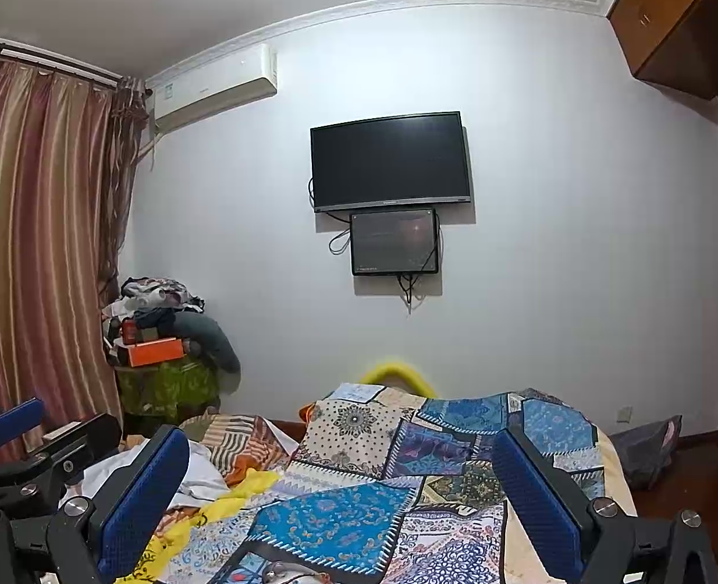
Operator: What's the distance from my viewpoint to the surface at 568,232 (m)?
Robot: 1.47 meters
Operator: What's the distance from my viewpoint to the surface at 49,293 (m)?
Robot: 1.39 meters
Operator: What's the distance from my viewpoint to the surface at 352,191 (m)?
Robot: 1.65 meters
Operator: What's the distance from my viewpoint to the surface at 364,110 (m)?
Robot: 1.68 meters
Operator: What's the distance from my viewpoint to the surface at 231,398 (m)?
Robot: 1.97 meters
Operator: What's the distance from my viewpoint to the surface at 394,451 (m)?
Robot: 0.81 meters
